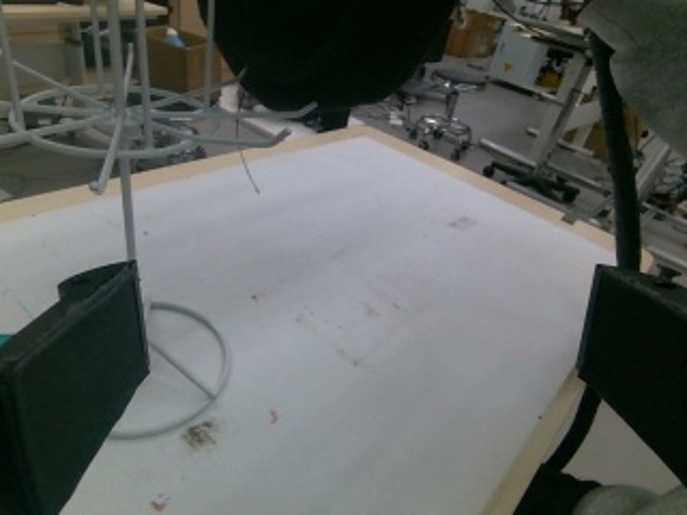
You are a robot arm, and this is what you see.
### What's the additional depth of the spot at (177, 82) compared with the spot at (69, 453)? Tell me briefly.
It's 126.1 cm deeper.

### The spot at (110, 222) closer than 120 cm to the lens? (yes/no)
Yes.

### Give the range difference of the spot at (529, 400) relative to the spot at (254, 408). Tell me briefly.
Looks like 7.4 cm.

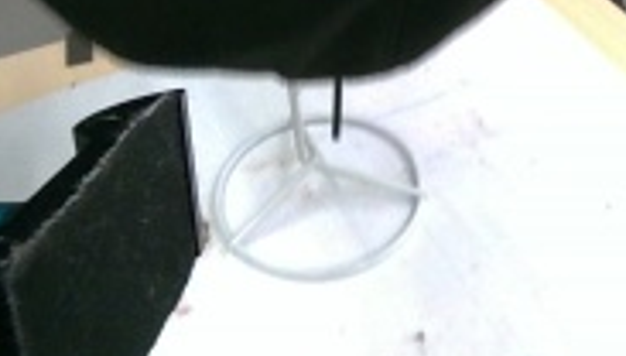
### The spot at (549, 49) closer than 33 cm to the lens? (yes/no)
No.

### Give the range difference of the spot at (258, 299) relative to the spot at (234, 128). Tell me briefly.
Looks like -10.0 cm.

